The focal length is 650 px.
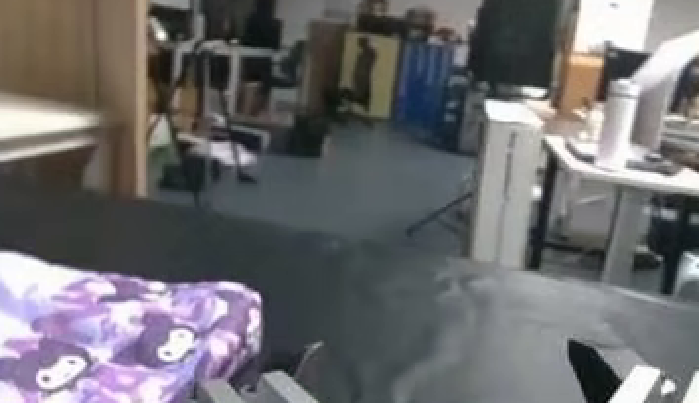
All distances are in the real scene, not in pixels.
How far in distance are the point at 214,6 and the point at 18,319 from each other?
5.010m

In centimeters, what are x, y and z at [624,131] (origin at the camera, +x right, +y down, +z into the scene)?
(59.4, -15.1, 134.4)

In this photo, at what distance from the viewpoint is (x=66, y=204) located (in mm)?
729

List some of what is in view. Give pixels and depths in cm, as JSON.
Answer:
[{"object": "shirt", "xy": [0, 372], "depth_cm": 34.4}]

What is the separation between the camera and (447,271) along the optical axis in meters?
0.648

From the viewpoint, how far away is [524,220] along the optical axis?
1345 millimetres

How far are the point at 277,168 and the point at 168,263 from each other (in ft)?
13.836

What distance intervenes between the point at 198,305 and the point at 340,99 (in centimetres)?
706.0

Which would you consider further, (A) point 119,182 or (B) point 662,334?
(A) point 119,182

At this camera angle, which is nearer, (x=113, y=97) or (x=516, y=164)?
(x=516, y=164)

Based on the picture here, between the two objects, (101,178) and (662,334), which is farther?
(101,178)

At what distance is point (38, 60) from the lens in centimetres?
170.8

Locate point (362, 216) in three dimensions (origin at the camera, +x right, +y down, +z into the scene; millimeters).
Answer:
(88, 87, 3851)

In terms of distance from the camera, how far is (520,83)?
219.5 centimetres

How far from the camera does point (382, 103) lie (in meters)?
7.338

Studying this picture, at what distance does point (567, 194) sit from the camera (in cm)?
384.2

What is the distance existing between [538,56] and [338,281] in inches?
69.78

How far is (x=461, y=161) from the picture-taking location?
6041 millimetres
